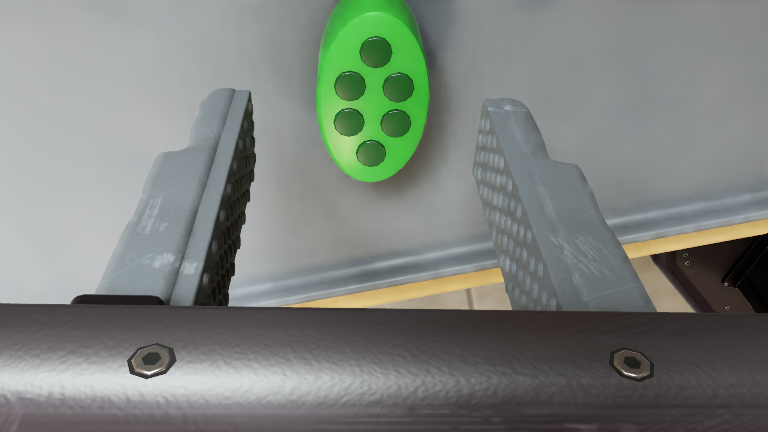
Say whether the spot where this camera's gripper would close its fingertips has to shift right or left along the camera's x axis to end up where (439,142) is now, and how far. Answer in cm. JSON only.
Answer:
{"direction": "right", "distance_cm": 2.1}

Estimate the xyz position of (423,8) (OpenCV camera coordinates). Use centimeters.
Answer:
(1.1, -5.5, 18.4)

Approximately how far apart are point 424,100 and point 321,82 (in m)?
0.026

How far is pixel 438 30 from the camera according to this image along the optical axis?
7.38 inches

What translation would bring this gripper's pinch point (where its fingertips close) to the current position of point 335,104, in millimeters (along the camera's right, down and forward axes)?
(-8, -8, 11)

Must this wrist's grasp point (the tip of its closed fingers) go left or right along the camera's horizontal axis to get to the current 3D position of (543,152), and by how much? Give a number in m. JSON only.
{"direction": "right", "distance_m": 0.036}

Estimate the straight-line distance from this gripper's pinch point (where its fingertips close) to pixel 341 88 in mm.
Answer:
15

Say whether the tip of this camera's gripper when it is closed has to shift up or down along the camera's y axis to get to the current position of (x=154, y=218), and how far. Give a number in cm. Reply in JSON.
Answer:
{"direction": "down", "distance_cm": 2.0}

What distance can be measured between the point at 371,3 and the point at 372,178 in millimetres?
46

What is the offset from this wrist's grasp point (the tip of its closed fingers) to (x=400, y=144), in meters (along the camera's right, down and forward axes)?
(0.008, 0.001, 0.019)

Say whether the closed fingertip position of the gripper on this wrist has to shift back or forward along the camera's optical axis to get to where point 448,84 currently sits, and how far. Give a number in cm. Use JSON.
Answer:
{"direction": "forward", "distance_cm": 3.4}

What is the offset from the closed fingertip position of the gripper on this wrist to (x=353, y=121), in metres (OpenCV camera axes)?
(-0.004, -0.004, 0.013)

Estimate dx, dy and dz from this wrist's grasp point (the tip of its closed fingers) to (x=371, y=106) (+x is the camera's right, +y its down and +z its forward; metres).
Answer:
(0.001, -0.008, 0.012)

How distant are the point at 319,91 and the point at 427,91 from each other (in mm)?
27

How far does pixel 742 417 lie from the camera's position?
0.069 meters

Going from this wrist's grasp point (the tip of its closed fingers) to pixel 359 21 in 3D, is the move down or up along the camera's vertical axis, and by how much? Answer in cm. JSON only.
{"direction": "up", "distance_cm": 2.6}

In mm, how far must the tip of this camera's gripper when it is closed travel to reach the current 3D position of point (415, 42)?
25

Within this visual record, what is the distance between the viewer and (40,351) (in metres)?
0.071

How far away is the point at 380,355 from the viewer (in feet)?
0.239

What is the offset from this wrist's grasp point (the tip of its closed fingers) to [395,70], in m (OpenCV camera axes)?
(0.007, -0.016, 0.007)
